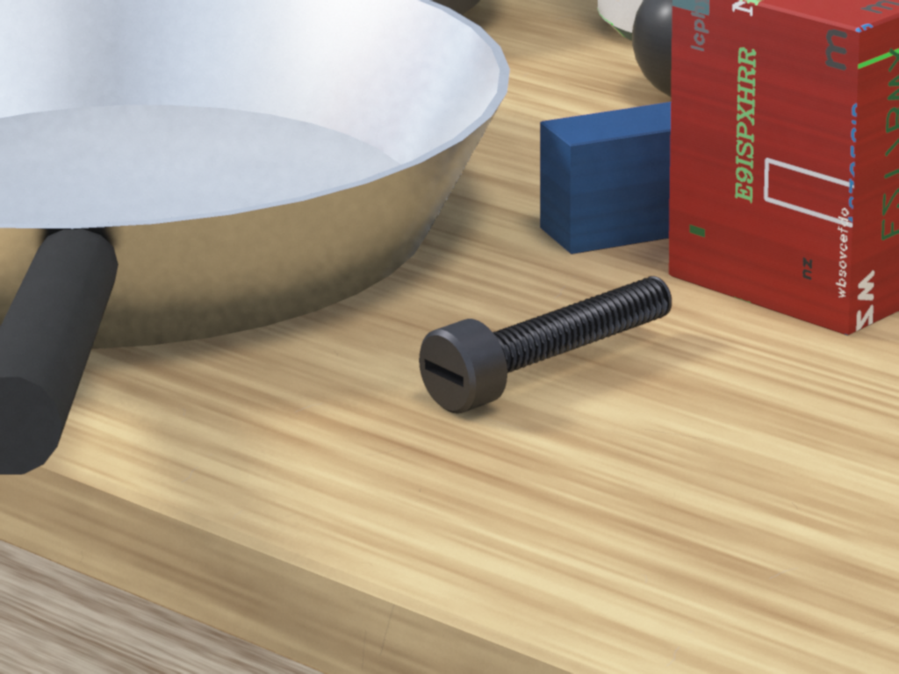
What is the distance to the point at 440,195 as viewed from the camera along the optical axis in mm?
940

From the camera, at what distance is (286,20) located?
1.06 m

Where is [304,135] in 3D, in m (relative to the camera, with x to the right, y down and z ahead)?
(-0.046, -0.064, 1.044)

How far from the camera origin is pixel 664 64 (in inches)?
41.70

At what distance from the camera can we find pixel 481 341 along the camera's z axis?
0.85 m

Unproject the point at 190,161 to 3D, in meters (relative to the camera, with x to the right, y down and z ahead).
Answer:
(-0.080, -0.055, 1.024)

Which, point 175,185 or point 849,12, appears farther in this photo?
point 175,185

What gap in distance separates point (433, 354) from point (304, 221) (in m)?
0.06

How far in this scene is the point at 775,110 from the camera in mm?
895

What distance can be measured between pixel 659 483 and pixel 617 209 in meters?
0.16

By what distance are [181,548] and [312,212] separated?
0.12m

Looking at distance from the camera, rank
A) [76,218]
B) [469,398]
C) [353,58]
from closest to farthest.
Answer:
[469,398]
[76,218]
[353,58]

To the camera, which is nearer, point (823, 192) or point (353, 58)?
point (823, 192)

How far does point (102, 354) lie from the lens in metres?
0.90

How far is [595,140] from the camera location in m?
0.95

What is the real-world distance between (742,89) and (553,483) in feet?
0.47

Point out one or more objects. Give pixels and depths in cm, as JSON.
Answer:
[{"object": "bolt", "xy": [486, 358], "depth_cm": 85.0}]

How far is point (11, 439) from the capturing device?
0.70 meters
